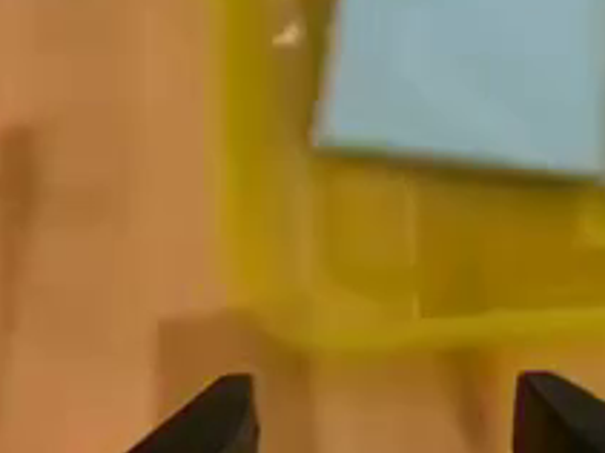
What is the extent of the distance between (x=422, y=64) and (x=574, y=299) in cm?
7.5

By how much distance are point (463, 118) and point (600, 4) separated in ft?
0.16

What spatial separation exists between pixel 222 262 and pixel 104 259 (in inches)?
1.29

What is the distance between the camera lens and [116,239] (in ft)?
0.85

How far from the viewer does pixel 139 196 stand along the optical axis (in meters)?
0.26

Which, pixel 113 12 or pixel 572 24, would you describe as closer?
pixel 572 24

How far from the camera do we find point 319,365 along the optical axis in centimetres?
24.2

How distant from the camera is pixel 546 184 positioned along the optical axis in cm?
25.5

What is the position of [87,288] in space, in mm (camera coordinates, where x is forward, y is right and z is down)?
(254, -59, 17)

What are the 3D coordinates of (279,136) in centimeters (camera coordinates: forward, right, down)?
(26.6, -0.6, -2.6)

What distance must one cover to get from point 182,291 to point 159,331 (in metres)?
0.01

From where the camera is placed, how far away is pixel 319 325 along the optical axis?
246 mm

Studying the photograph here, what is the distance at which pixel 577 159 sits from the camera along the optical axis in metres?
0.24

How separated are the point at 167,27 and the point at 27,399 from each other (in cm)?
11.6

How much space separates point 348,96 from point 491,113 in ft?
0.13

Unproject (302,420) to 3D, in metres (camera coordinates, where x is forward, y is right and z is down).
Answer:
(0.238, 0.000, 0.050)

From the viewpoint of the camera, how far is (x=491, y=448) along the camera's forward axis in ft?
0.76

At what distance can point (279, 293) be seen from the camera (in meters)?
0.25

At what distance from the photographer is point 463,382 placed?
23.8 centimetres
